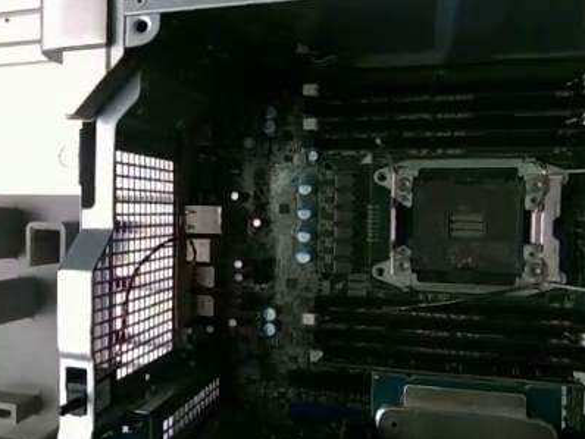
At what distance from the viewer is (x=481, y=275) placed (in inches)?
12.25

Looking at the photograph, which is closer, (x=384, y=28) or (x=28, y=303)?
(x=384, y=28)

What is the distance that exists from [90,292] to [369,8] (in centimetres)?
14.4

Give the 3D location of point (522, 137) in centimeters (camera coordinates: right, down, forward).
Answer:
(11.7, -4.2, 30.7)

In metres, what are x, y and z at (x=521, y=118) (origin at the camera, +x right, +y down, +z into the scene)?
(0.116, -0.052, 0.307)

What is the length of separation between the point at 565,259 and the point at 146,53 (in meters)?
0.23

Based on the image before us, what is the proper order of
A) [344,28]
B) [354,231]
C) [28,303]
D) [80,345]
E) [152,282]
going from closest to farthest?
1. [80,345]
2. [344,28]
3. [152,282]
4. [354,231]
5. [28,303]

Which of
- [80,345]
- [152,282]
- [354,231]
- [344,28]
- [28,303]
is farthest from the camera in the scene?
[28,303]

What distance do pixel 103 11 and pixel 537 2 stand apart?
0.500 ft

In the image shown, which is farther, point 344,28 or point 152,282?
point 152,282

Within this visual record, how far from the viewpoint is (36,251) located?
0.35 metres

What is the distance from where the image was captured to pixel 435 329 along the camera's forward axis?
316mm

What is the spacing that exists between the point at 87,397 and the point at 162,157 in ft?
0.42

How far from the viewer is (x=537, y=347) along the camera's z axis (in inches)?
11.98

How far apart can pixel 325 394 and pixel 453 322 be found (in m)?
0.08

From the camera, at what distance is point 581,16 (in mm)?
229

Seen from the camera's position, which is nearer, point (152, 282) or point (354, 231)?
point (152, 282)

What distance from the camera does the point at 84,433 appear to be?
0.21m

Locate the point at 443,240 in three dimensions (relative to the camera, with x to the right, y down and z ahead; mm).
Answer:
(79, 11, 314)

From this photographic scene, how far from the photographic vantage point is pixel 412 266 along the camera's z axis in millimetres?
317

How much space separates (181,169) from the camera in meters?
0.32

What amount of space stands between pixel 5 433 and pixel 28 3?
30.0cm

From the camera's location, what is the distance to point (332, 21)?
230 mm
